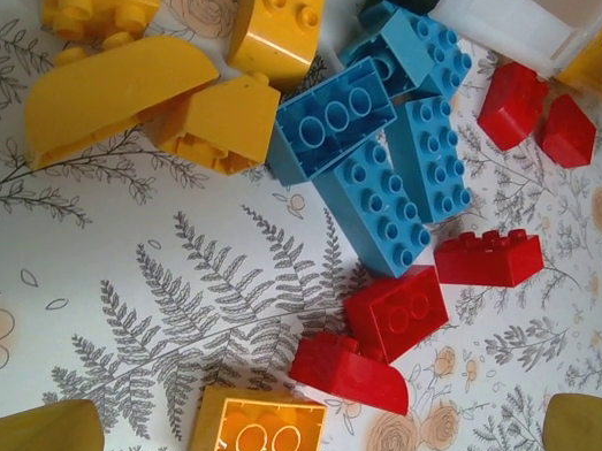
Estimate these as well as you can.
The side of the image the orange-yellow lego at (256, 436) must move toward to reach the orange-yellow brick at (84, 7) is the left.
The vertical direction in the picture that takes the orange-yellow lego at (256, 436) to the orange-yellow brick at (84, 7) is up.
